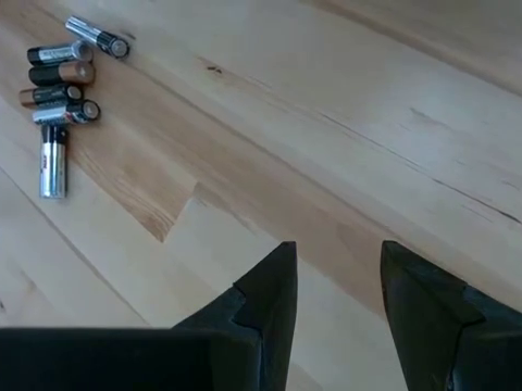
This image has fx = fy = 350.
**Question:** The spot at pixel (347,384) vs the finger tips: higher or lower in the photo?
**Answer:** lower

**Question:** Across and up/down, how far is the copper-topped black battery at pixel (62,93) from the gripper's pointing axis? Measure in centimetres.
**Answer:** 17.0 cm to the left, then 4.0 cm up

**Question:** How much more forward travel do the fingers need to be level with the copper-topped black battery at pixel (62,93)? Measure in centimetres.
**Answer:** 14.5 cm

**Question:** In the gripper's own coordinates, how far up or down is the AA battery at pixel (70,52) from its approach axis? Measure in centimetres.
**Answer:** 6.6 cm up

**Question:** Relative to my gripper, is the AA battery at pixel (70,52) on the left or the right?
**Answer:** left

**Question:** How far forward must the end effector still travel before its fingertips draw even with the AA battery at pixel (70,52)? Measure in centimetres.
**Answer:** 15.6 cm

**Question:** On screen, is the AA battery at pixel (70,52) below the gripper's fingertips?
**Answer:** no

